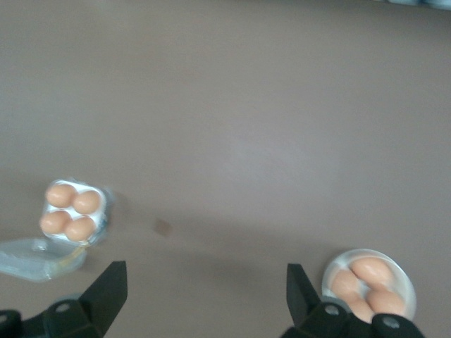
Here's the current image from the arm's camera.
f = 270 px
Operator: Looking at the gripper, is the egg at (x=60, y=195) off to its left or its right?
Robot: In this image, the egg at (x=60, y=195) sits on the gripper's left.
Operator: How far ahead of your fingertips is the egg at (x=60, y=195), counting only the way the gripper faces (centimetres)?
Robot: Counting only the direction the gripper points, the egg at (x=60, y=195) is ahead of the jaw tips by 28cm.
